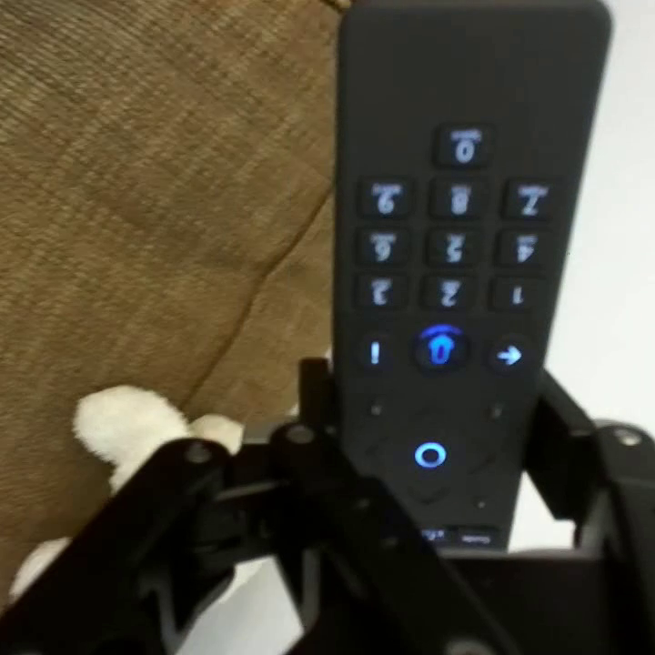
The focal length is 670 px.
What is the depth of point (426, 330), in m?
0.138
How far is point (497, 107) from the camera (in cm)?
11.9
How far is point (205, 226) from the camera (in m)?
0.345
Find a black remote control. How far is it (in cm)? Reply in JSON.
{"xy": [472, 81], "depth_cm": 11.7}
